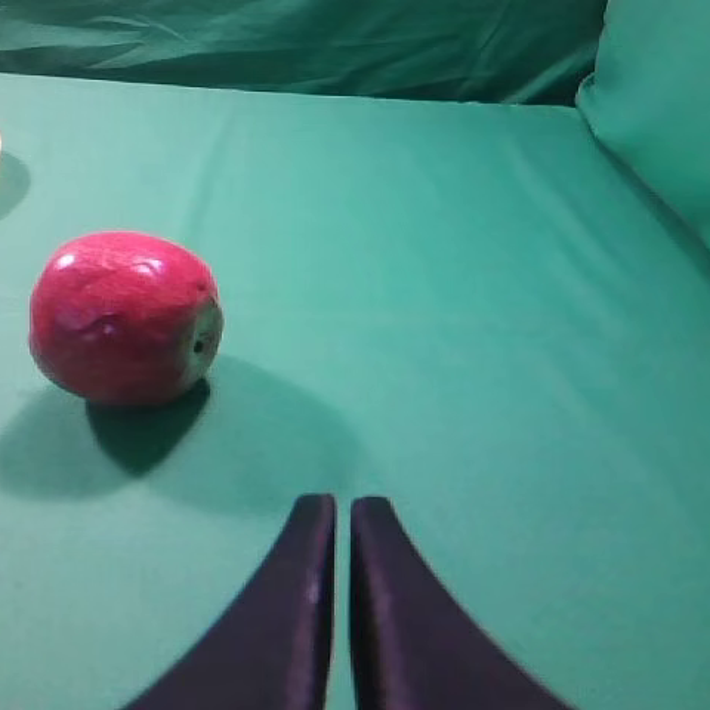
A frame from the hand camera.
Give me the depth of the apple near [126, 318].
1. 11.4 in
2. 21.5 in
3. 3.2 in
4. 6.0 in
1

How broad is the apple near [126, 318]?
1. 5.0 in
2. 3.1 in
2

